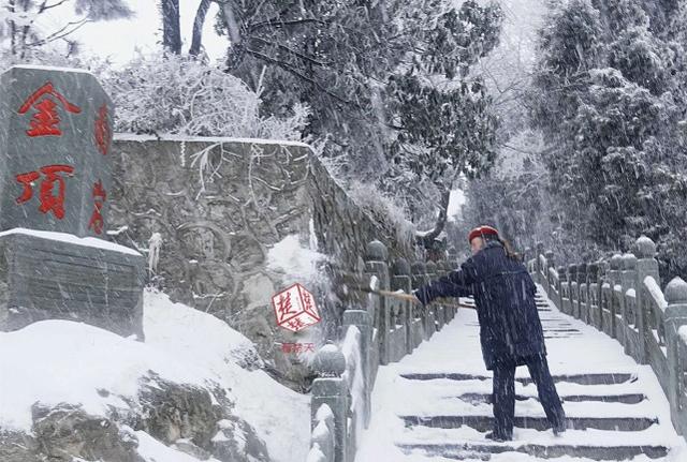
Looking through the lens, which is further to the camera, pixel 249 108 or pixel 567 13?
pixel 567 13

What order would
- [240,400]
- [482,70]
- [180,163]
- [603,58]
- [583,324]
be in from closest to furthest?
[240,400] < [180,163] < [583,324] < [603,58] < [482,70]

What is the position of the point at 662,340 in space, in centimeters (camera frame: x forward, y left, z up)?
(712, -316, -108)

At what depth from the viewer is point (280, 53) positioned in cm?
1074

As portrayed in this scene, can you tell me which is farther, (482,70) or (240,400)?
(482,70)

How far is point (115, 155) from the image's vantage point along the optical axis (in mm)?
8438

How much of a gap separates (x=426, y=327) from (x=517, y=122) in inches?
525

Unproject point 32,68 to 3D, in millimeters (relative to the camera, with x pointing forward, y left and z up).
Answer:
(5855, 2530, 1328)

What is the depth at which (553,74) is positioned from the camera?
17.1m

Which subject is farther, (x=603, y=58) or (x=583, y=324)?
(x=603, y=58)

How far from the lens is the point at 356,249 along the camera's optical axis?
1041cm

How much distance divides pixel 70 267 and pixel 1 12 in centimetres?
423

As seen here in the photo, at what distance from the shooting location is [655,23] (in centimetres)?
1647

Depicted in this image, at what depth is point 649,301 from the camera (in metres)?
7.47

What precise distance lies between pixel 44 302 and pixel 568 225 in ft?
44.1

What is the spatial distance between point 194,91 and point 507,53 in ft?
46.0

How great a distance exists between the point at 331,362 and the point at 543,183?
15.6m

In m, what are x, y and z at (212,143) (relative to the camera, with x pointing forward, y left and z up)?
(8.25, 1.51, 1.01)

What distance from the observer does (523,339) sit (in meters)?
5.78

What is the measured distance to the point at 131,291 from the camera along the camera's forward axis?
6168 mm

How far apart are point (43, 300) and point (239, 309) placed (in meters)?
2.71

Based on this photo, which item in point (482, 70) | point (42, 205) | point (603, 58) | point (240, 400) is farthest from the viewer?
point (482, 70)

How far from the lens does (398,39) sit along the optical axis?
10531 millimetres
